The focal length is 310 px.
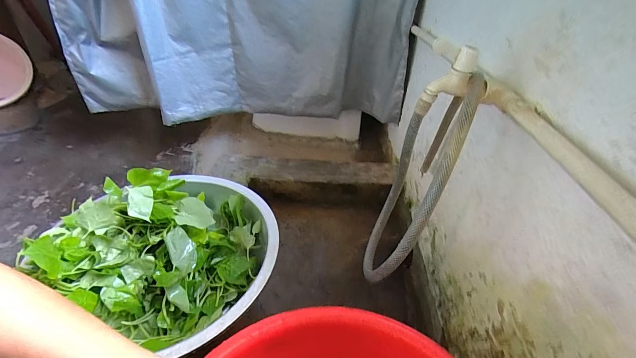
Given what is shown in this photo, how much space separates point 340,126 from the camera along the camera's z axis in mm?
1251

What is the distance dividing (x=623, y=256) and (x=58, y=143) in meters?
1.647

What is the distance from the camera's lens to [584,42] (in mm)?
319

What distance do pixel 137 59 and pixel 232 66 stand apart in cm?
28.3

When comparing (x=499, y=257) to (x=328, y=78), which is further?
(x=328, y=78)

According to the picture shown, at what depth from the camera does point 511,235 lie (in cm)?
41.0

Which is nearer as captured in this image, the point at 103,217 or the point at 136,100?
the point at 103,217

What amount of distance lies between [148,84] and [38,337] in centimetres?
94.9

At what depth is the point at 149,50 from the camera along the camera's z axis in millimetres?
900

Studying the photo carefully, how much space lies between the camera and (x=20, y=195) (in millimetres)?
987

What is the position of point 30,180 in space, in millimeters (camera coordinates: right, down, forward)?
(-978, 6, 1051)

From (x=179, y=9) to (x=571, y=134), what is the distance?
0.943m

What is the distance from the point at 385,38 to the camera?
106.0cm

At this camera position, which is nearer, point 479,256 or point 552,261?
point 552,261

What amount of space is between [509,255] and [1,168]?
1.553 m

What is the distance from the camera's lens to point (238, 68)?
1033mm

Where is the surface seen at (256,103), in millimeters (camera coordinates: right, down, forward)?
(-222, -272, 1116)

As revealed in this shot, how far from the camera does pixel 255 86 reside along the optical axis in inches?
42.59

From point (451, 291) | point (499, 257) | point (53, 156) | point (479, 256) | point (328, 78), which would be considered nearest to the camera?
point (499, 257)

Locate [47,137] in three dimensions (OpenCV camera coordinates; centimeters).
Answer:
(-111.4, -17.2, 127.1)

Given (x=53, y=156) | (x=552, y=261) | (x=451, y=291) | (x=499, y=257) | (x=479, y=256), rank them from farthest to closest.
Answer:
(x=53, y=156) → (x=451, y=291) → (x=479, y=256) → (x=499, y=257) → (x=552, y=261)

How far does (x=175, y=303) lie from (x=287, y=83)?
2.554ft

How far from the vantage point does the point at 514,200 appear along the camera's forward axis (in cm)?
41.4
